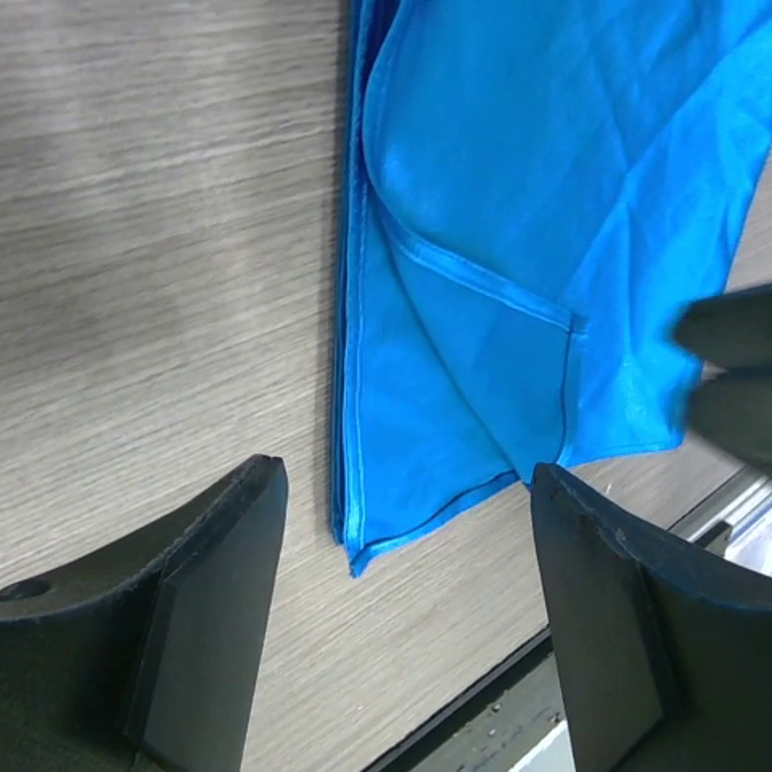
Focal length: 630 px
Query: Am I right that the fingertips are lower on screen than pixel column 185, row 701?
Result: No.
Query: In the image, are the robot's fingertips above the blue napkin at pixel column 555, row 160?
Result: No.
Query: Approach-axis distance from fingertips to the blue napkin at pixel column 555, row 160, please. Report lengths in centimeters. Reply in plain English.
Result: To be level with the blue napkin at pixel column 555, row 160, the gripper must still advance 13.7 cm.
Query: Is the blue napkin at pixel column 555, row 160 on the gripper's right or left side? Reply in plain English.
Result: The side of the gripper that the blue napkin at pixel column 555, row 160 is on is the right.
